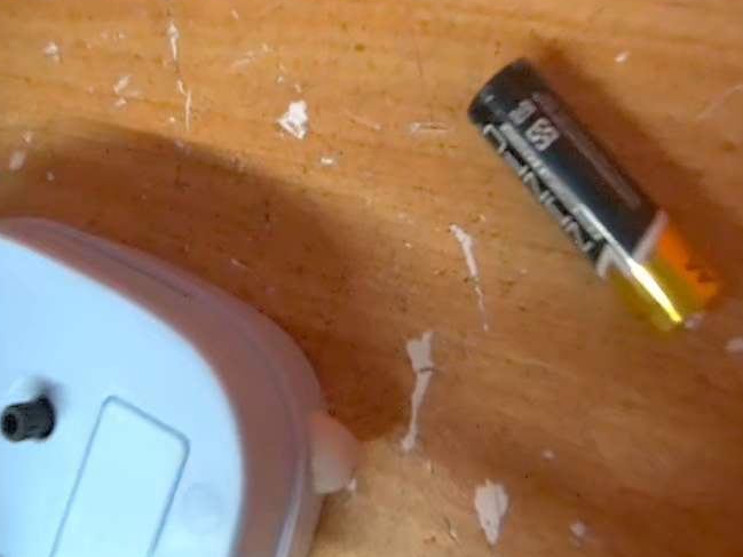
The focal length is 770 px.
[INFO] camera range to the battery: 5 in
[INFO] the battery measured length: 2 in
